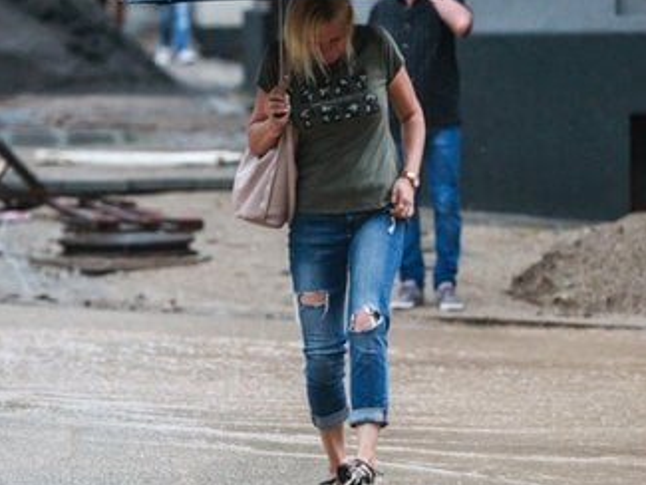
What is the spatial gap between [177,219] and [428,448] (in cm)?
730

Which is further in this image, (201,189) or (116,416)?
(201,189)

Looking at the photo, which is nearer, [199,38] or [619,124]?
[619,124]

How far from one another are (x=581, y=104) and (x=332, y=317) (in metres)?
10.4

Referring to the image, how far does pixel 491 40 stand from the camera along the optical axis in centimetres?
1922

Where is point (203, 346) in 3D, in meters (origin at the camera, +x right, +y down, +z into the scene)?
(-0.52, 0.46, 13.07)

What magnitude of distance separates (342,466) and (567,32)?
10716 mm

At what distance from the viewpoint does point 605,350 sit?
43.4 ft

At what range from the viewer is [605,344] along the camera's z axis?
44.3ft

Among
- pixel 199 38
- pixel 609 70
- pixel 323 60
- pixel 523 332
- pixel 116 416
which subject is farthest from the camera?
pixel 199 38

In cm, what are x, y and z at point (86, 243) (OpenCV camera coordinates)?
(-131, 1, 1665)

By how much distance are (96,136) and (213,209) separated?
5583 mm

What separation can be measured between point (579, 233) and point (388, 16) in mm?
1660

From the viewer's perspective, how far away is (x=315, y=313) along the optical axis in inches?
354

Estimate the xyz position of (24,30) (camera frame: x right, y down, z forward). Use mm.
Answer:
(-3003, -2133, 30164)

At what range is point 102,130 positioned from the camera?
25.2 meters

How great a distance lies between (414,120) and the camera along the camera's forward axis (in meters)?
9.13

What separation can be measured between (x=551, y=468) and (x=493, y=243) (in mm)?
7926

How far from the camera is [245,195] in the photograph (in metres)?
8.93

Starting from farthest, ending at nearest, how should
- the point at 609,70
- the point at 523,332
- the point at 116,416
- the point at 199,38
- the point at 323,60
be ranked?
the point at 199,38, the point at 609,70, the point at 523,332, the point at 116,416, the point at 323,60

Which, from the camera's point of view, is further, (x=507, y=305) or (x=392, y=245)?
(x=507, y=305)

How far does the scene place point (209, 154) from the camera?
2228 cm

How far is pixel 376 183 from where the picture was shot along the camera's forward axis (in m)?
8.92
